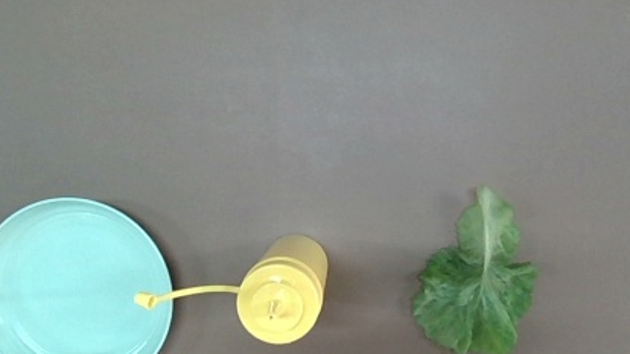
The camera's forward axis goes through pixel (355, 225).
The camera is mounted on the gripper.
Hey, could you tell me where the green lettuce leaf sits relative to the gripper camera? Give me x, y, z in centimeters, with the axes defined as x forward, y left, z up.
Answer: (58.6, -12.0, -7.0)
